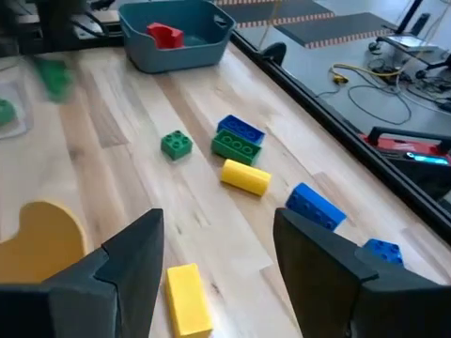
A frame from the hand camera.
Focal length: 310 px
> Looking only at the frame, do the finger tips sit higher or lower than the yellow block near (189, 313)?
Higher.
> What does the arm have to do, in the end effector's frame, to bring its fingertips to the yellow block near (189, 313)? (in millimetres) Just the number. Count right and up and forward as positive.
(-9, -150, 105)
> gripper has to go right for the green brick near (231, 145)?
Yes.
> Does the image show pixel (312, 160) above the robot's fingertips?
Yes.
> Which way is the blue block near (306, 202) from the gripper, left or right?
right
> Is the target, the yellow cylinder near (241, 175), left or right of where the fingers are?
right
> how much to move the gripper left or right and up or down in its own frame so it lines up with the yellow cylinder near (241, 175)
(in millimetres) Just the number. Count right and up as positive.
(58, -85)
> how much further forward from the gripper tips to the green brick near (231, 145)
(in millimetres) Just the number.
326
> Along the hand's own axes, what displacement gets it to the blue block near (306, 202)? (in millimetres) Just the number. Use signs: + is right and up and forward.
(131, -106, 230)
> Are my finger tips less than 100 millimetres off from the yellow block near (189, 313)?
No.
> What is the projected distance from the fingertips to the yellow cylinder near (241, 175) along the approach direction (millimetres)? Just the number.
265
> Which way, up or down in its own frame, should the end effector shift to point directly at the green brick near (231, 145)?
down
